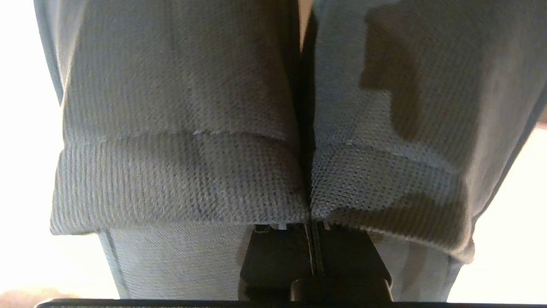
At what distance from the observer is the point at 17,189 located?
39.6 cm

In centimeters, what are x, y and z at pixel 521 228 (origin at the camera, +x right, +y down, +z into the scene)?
(27.6, 8.2, 30.2)

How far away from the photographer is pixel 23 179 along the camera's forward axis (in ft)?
1.278

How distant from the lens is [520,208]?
29.6 cm

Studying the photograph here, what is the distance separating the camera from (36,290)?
44.1cm

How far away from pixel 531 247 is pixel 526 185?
0.078m

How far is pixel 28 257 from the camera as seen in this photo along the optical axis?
425 mm

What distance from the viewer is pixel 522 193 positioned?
0.958ft

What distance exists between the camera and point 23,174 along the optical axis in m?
0.387

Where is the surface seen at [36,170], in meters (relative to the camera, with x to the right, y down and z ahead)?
(-0.333, 0.023, 0.382)

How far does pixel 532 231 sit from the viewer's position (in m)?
0.301

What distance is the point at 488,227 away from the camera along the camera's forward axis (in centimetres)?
30.7

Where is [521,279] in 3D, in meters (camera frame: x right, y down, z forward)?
(0.288, 0.146, 0.316)
